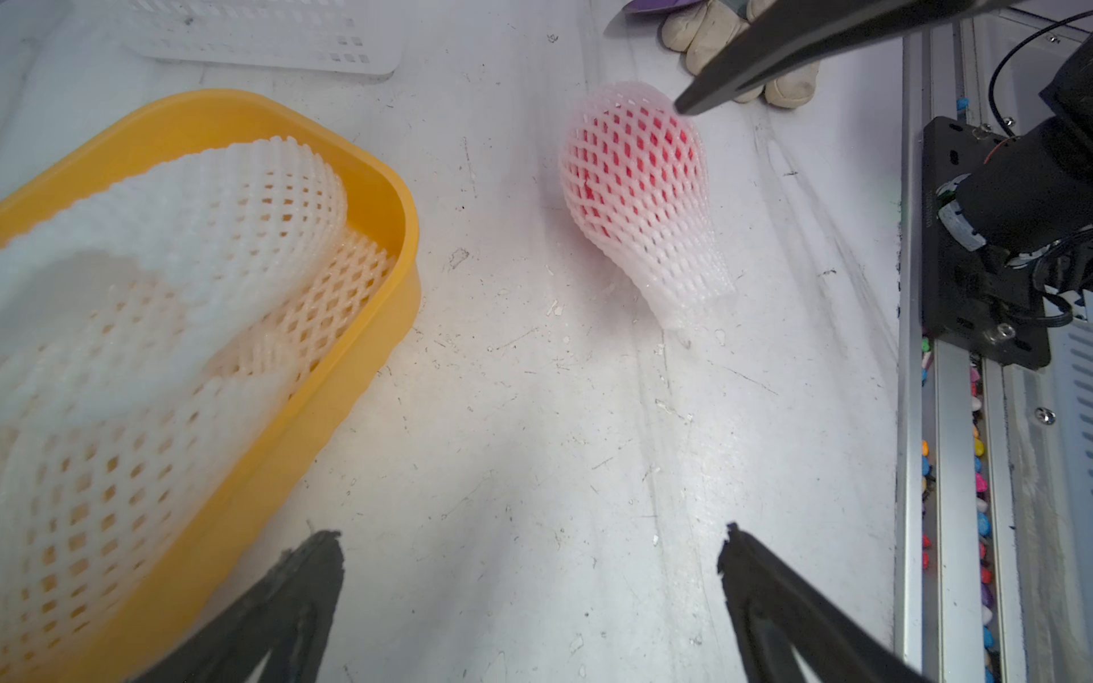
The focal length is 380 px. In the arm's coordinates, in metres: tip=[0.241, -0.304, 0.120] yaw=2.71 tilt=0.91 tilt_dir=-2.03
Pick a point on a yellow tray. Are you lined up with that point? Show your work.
Yellow tray: pixel (184, 124)
Where the gripper would land, going straight down: (530, 543)
Gap right in the picture ≈ -0.182 m
Gap up in the picture ≈ 0.182 m
Picture right, in the arm's axes = (cos(yaw), sin(yaw)) = (cos(2.71), sin(2.71)) = (-0.908, 0.418)
Picture up, in the arm's axes = (-sin(yaw), cos(yaw)) = (-0.418, -0.908)
Move = gap right × picture right + gap up × picture up = -0.182 × (-0.908, 0.418) + 0.182 × (-0.418, -0.908) = (0.089, -0.241) m
Goal = tip + move = (0.241, -0.304) + (0.089, -0.241) = (0.330, -0.545) m
Length of the move = √(0.089² + (-0.241)²) = 0.257 m
Lined up (within 0.02 m)? 0.257 ≥ 0.02, so no
